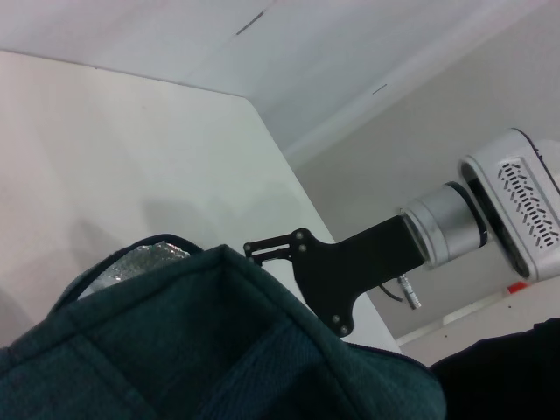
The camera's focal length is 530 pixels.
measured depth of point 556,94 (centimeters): 133
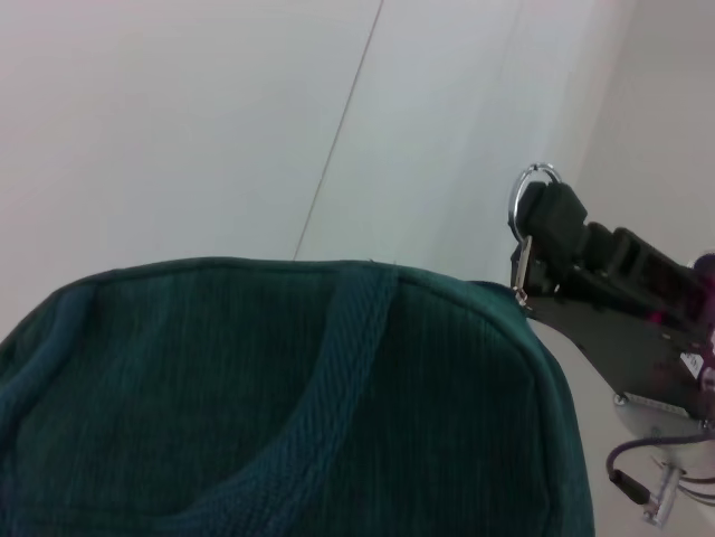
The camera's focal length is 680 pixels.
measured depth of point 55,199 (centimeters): 43
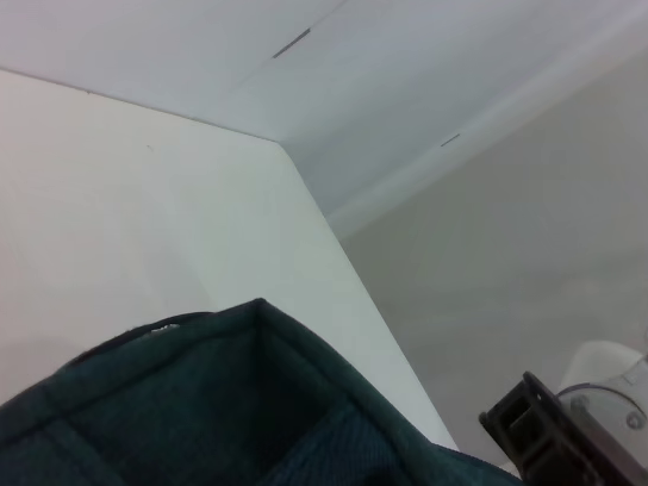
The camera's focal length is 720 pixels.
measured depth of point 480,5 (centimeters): 80
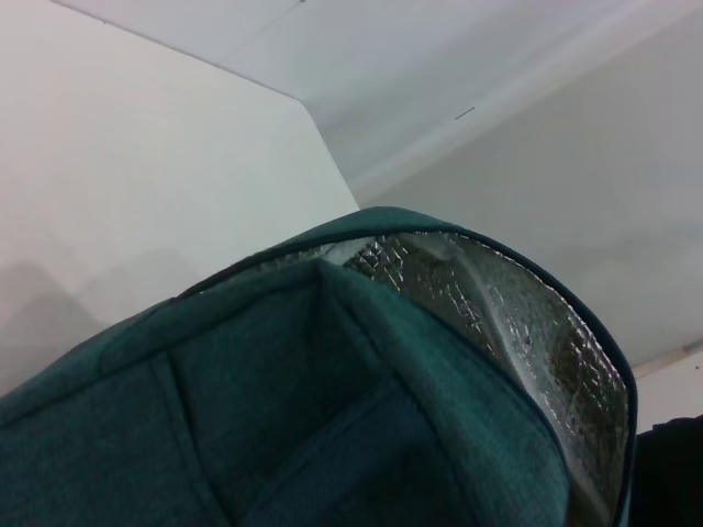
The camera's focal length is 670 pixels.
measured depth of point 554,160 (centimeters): 138
